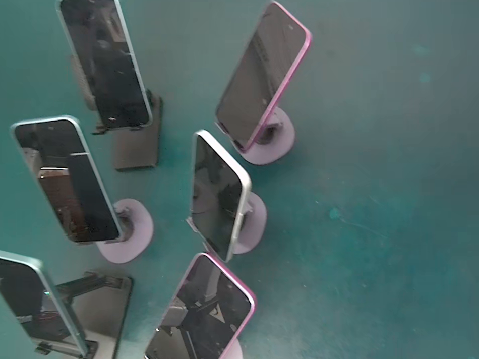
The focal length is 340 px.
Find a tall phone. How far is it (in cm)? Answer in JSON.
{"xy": [52, 142], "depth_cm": 34.4}
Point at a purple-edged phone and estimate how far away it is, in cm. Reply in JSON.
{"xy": [210, 310], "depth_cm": 31.0}
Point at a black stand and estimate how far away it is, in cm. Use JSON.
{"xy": [102, 308], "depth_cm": 44.8}
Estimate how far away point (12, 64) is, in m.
0.602
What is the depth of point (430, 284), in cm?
39.1
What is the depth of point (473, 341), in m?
0.368
